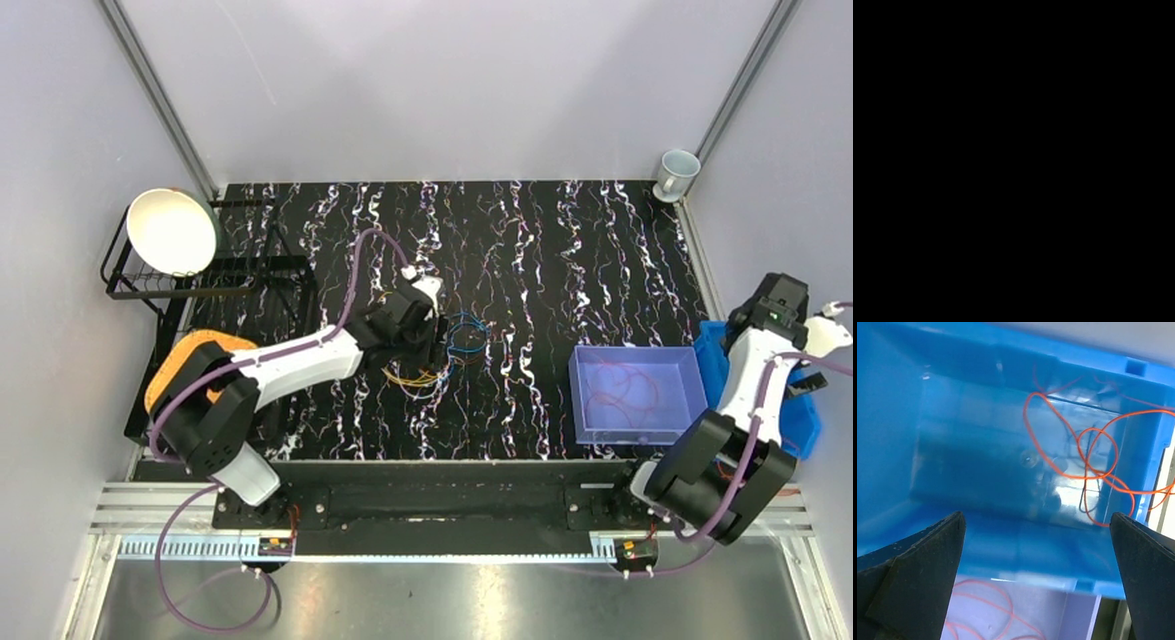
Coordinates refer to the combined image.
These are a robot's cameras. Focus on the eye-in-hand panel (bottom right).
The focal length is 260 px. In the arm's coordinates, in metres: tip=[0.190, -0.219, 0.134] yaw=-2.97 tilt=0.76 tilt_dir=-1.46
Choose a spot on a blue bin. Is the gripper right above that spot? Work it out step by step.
Blue bin: at (911, 435)
Where the gripper would land: (1032, 490)
Error right in the image ≈ -0.111 m
Error up in the image ≈ 0.056 m
Image right, in the arm's axes = (cos(yaw), sin(yaw)) = (cos(-2.97), sin(-2.97)) = (-0.985, -0.171)
Image up, in the arm's axes = (-sin(yaw), cos(yaw)) = (0.171, -0.985)
Move = error right × image right + error up × image up = -0.111 × (-0.985, -0.171) + 0.056 × (0.171, -0.985) = (0.119, -0.036) m
New position = tip + move = (0.190, -0.219) + (0.119, -0.036) = (0.309, -0.255) m
Length of the move = √(0.119² + (-0.036)²) = 0.124 m
Lined up (within 0.02 m)? 0.124 ≥ 0.02, so no
